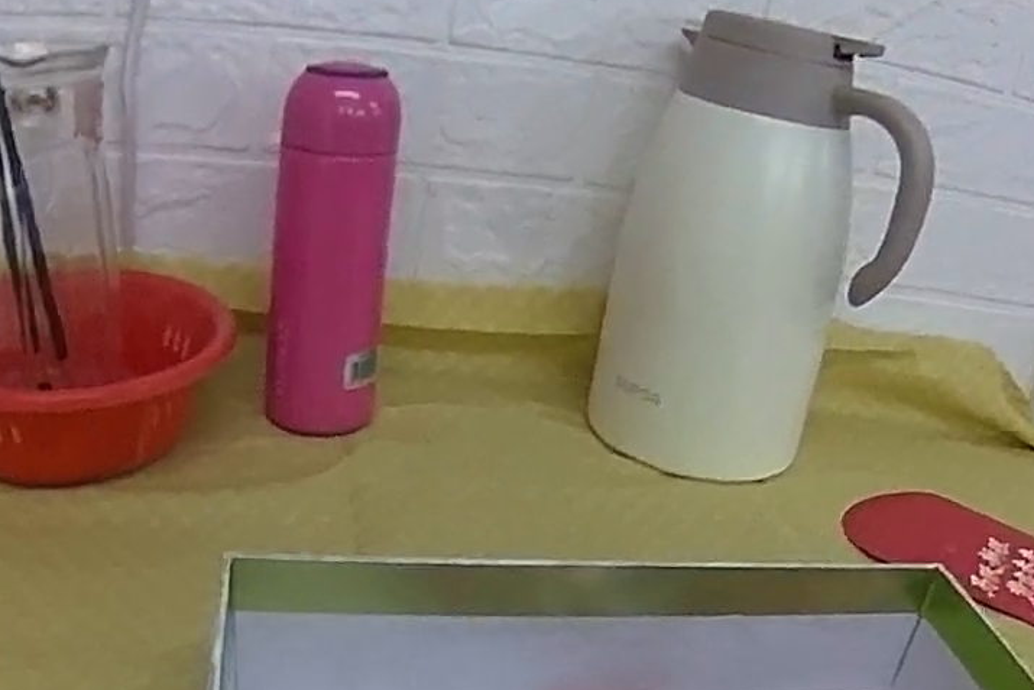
Q1. Say someone nudges the red bowl at (25, 436) straight toward the middle of the picture. Would it slide right or left?
A1. right

Q2. Suppose the arm on whichever side of the frame is closer handles the pink bottle at (337, 142). Is that the left-side arm?
A2. yes

